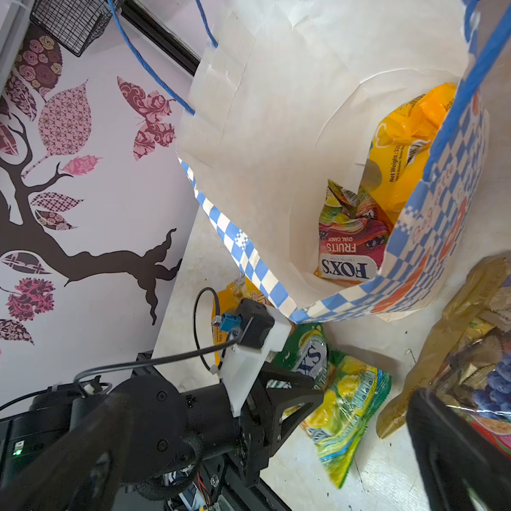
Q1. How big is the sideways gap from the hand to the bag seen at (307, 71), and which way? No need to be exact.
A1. 4 centimetres right.

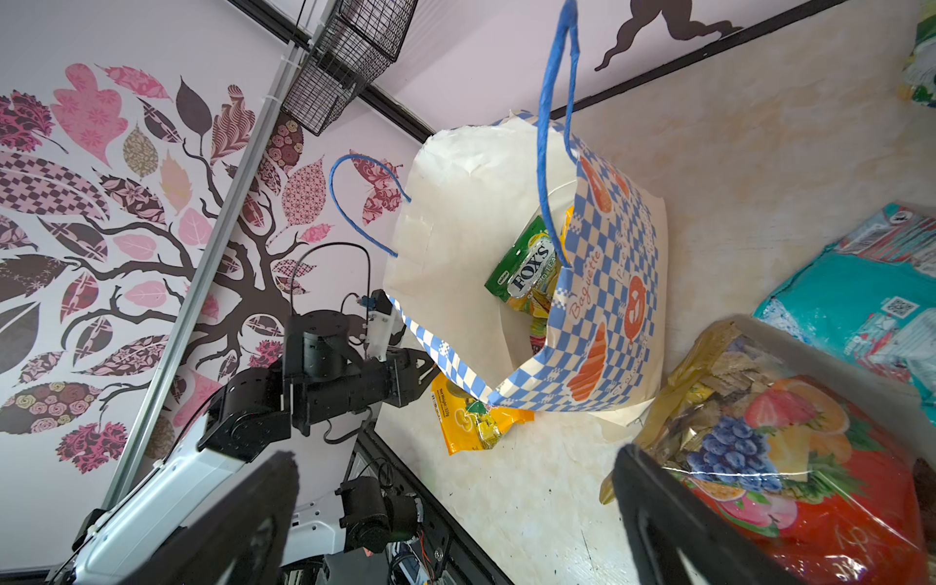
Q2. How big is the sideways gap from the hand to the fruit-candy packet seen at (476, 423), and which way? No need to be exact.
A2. 3 centimetres right.

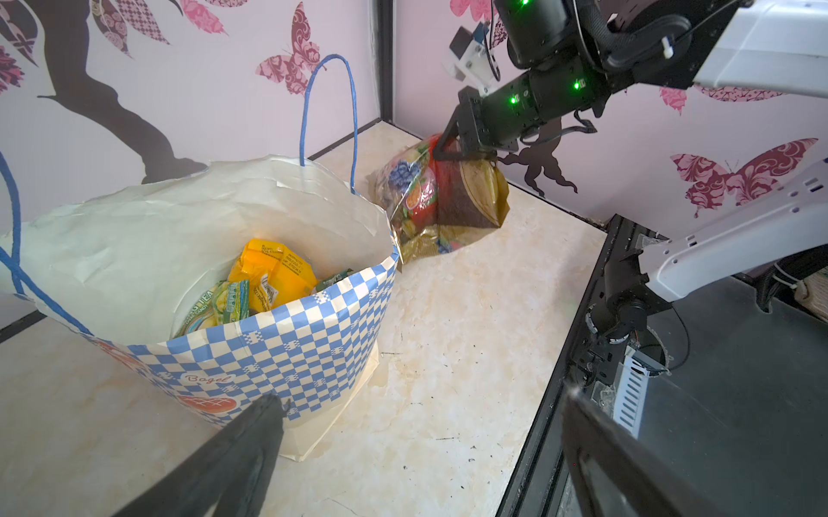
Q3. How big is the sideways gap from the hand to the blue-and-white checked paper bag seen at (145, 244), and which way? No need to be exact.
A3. 33 centimetres left.

